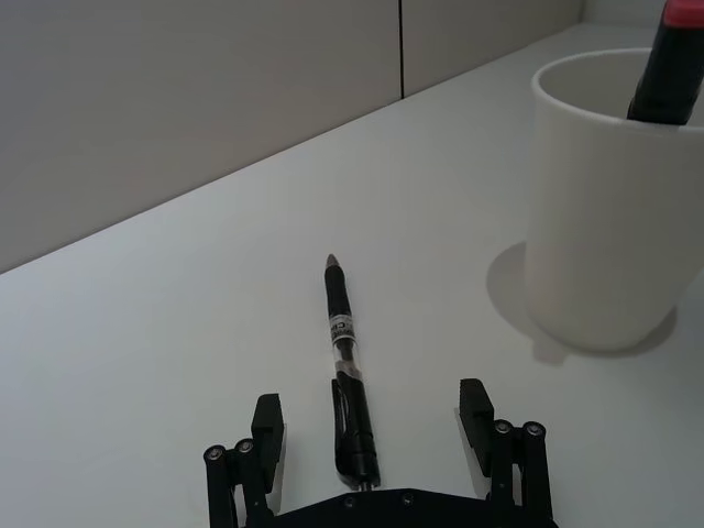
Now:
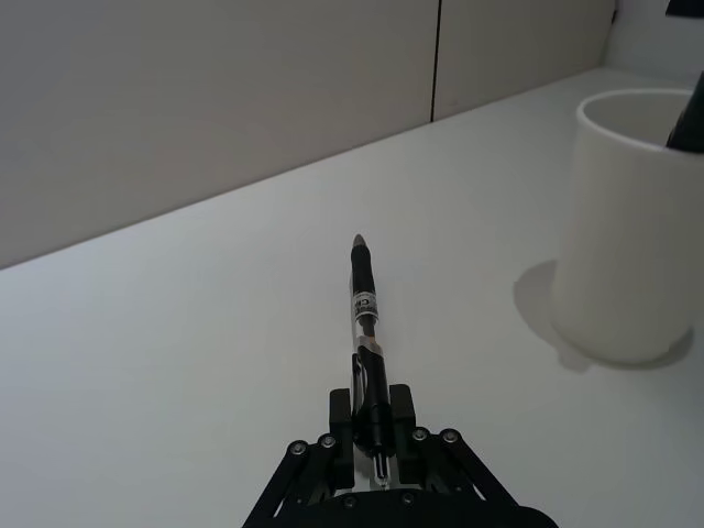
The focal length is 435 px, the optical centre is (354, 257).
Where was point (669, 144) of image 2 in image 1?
[630, 115]
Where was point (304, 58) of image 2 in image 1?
[254, 42]
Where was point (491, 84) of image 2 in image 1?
[463, 52]
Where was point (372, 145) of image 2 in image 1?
[339, 129]
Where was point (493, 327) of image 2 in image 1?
[464, 320]
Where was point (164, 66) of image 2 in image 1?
[96, 63]
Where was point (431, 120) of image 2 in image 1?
[402, 96]
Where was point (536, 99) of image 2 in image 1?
[512, 65]
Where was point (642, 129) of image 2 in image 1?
[610, 94]
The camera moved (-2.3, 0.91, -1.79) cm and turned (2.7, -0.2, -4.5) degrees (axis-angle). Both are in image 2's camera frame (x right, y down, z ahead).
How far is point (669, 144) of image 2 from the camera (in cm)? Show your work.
In image 1: (630, 115)
Lens distortion: small
With the camera's turn undone = (630, 115) rotated by (-2.7, 0.2, 4.5) degrees = (638, 159)
Parallax in x = 638 − 669 = -31 px
Pixels from centre = 638 − 354 = 284 px
Depth = (focal length × move right − pixels from centre × move ahead) / parallax = (435 × (-2.3) − 284 × (-1.79)) / (-31) = (-1000.5 − (-508.36)) / (-31) = -492.14 / (-31) = 15.9 cm
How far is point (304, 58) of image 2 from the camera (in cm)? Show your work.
In image 1: (254, 42)
Lens distortion: small
With the camera's turn undone = (254, 42) rotated by (-2.7, 0.2, 4.5) degrees = (274, 60)
Parallax in x = 274 − 304 = -30 px
Pixels from centre = 274 − 354 = -80 px
Depth = (focal length × move right − pixels from centre × move ahead) / parallax = (435 × (-2.3) − (-80) × (-1.79)) / (-30) = (-1000.5 − 143.2) / (-30) = -1143.7 / (-30) = 38.1 cm
